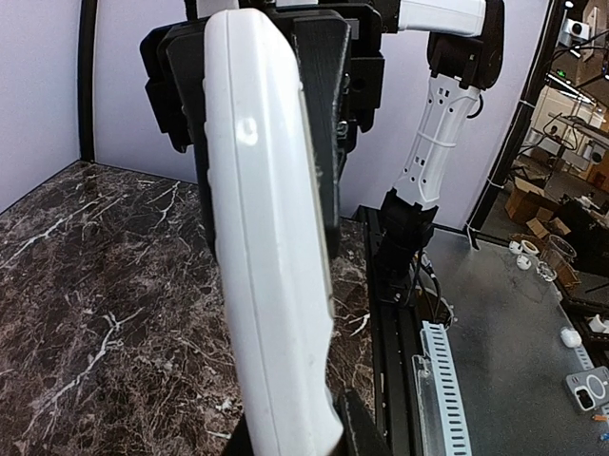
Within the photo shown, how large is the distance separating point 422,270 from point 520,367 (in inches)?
9.94

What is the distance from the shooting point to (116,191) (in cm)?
60.0

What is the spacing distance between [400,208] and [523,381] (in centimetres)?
34.8

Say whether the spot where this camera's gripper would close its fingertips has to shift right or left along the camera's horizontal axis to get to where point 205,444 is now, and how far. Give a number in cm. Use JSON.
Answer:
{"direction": "left", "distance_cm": 2.4}

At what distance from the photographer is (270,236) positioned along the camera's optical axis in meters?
0.059

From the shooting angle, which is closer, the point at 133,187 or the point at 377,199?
the point at 133,187

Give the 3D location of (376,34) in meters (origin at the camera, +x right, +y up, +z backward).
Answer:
(0.034, 0.084, -0.120)

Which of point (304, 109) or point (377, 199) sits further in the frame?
point (377, 199)

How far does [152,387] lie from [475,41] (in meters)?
0.550

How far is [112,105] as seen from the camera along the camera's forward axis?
0.689 metres

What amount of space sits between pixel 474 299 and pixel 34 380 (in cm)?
68.6

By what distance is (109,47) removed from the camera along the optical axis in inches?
23.89

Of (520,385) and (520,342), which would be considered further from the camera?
(520,342)

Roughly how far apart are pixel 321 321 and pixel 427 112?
42.0cm

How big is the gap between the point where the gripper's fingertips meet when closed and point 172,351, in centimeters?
31.0

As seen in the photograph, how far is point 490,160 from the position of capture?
64.6 centimetres

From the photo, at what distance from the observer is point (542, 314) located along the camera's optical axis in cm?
53.4

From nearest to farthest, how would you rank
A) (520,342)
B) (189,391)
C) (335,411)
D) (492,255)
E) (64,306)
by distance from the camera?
(335,411) < (189,391) < (64,306) < (520,342) < (492,255)

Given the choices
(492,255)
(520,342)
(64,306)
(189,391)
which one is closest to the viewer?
(189,391)

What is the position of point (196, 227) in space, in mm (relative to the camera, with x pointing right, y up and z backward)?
(-177, 4, -560)

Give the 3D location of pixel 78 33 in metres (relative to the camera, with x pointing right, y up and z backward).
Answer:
(-0.518, 0.465, -0.556)

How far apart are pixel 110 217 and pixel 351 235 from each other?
461 mm

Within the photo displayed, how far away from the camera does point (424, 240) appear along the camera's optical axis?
1.589 ft

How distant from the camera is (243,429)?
0.063 m

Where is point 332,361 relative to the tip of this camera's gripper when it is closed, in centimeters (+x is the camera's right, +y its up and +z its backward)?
(4.2, -11.2, -29.3)

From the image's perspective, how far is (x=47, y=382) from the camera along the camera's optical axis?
10.28 inches

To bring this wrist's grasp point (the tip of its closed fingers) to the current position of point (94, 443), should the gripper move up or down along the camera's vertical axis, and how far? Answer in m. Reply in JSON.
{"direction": "down", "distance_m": 0.157}
